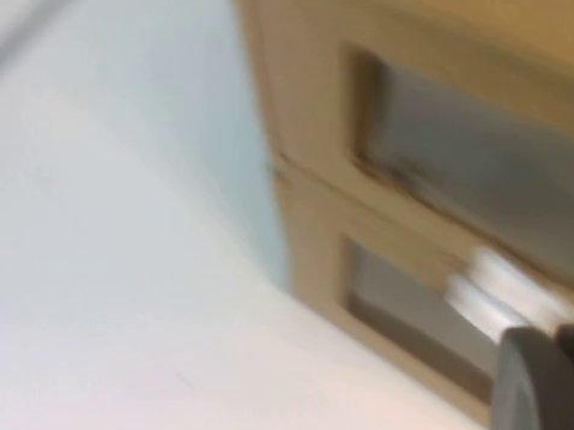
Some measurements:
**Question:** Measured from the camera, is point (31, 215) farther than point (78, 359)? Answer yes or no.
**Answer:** Yes

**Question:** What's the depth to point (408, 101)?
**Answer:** Point (408, 101) sits about 28.3cm away.

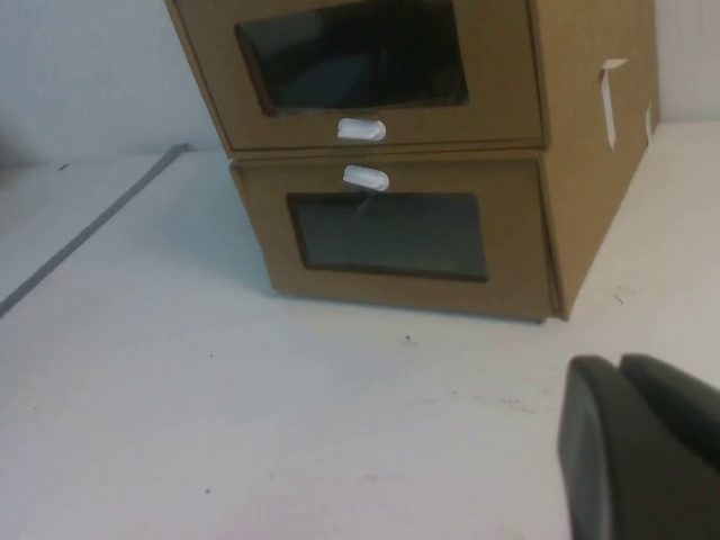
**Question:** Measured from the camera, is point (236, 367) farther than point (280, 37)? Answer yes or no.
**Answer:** Yes

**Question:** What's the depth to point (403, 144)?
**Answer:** Point (403, 144) sits about 49.4cm away.

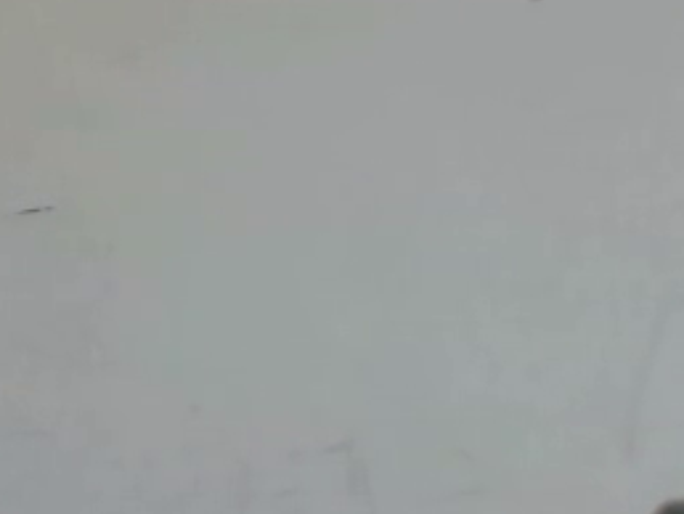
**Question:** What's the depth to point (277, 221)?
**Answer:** Point (277, 221) sits about 37.3cm away.

